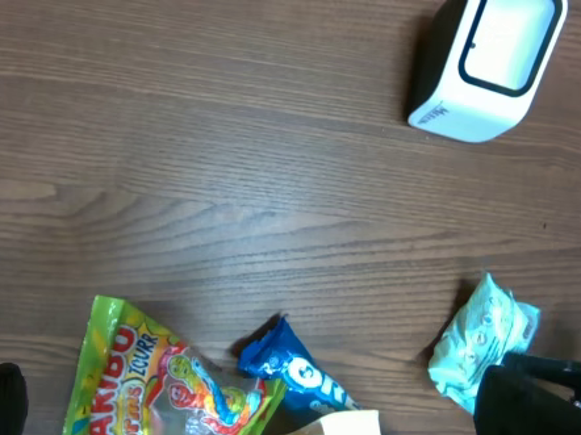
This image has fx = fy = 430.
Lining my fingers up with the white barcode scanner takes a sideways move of 19.9 centimetres right.
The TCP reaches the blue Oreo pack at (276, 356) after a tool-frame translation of 2.6 centimetres right, 16.8 centimetres down and 20.0 centimetres forward.
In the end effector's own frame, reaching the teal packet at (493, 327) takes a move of 22.6 centimetres right, 17.1 centimetres down and 24.1 centimetres forward.
